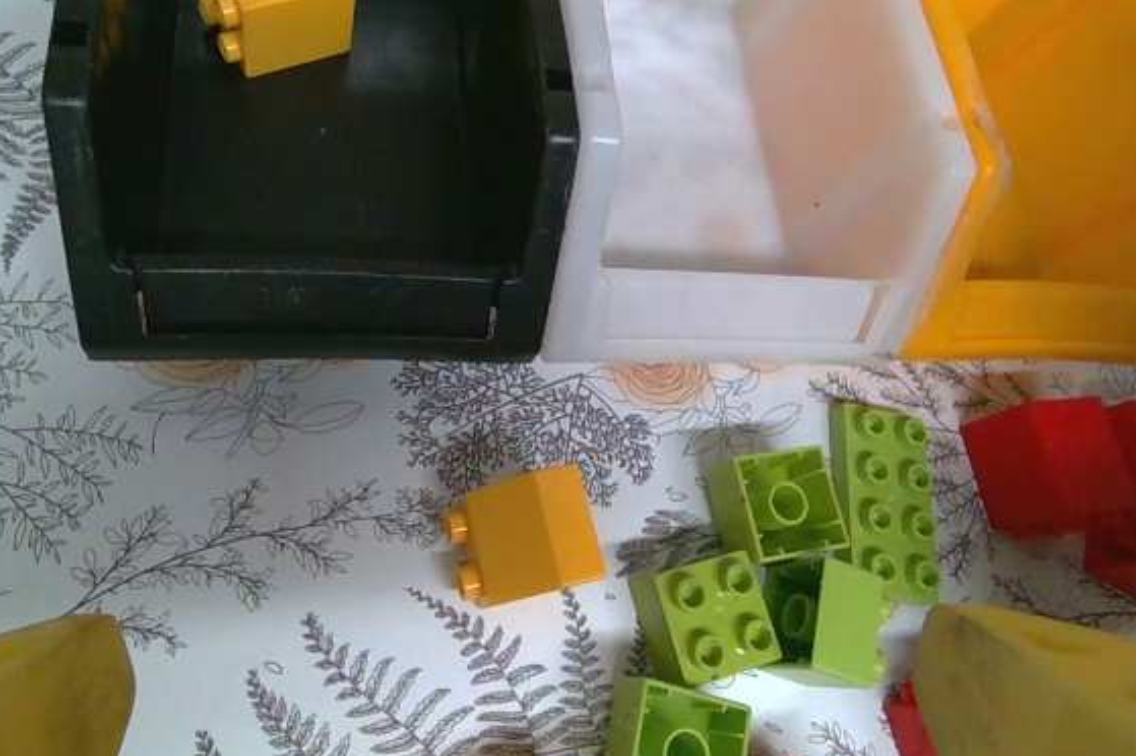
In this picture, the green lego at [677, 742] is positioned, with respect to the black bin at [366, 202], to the right.
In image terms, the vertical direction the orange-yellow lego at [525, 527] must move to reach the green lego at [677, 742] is down.
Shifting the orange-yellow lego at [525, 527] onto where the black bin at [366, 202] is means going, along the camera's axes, 2.0 in left, 3.8 in up and 2.0 in forward.
